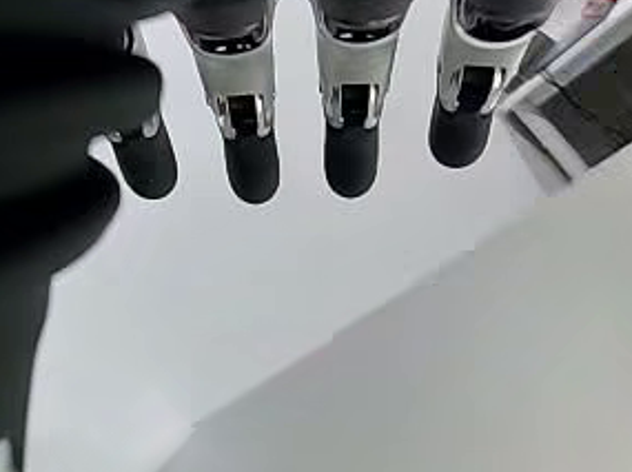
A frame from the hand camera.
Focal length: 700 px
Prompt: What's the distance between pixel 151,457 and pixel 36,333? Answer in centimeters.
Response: 79.4 centimeters

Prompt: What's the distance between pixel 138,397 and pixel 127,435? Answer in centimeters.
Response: 4.7 centimeters

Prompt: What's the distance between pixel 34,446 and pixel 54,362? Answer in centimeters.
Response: 9.6 centimeters

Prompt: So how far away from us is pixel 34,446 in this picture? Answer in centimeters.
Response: 72.6 centimeters

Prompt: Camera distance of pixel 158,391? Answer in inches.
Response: 32.8 inches

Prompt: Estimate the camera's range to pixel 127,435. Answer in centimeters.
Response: 79.1 centimeters

